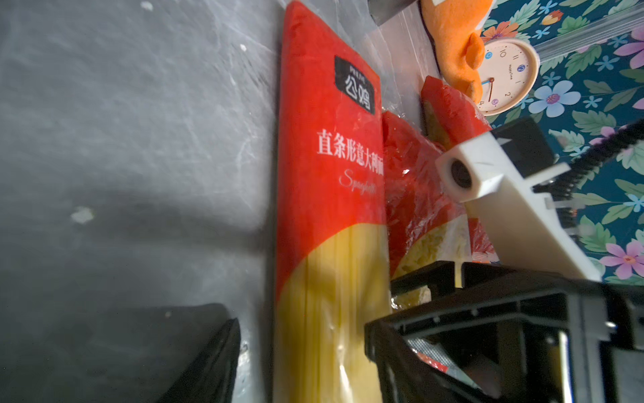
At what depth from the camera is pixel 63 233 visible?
64 mm

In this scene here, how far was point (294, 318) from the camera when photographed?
0.329 feet

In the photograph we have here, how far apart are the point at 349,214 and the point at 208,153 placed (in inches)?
2.79

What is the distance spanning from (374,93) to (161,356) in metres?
0.171

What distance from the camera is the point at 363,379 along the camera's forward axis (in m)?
0.108

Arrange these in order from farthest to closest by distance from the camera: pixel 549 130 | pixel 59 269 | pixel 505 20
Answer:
pixel 549 130
pixel 505 20
pixel 59 269

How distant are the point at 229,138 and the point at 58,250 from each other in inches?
2.60

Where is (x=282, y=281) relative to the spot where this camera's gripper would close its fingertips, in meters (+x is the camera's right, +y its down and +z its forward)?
(-0.012, -0.017, 0.010)

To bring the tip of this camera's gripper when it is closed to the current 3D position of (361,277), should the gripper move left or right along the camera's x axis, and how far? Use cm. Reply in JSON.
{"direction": "right", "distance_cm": 2.8}

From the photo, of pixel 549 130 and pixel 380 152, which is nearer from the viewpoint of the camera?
pixel 380 152

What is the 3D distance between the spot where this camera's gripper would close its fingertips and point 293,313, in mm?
10

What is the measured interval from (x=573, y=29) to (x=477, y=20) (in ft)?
1.649

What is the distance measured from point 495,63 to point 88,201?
59.6 centimetres

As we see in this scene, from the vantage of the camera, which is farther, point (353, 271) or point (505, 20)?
point (505, 20)

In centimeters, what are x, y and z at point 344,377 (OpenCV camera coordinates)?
(1.6, 7.3, 10.1)

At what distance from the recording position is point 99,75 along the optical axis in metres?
0.072

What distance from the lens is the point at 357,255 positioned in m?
0.115

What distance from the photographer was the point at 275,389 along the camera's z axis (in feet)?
0.337

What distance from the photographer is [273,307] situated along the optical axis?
0.113 m

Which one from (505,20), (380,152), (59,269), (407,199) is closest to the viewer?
(59,269)

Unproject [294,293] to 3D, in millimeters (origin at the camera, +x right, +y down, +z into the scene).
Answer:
(-7, 38, 101)

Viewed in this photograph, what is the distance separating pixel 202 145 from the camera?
94 mm

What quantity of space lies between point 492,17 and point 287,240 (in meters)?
0.759

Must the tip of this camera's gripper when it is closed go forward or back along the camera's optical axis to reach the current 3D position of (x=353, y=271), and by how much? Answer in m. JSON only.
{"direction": "forward", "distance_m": 0.018}

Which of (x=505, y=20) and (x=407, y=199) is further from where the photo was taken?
(x=505, y=20)

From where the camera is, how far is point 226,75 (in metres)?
0.104

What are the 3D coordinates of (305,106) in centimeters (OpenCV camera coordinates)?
(-0.2, -4.6, 11.4)
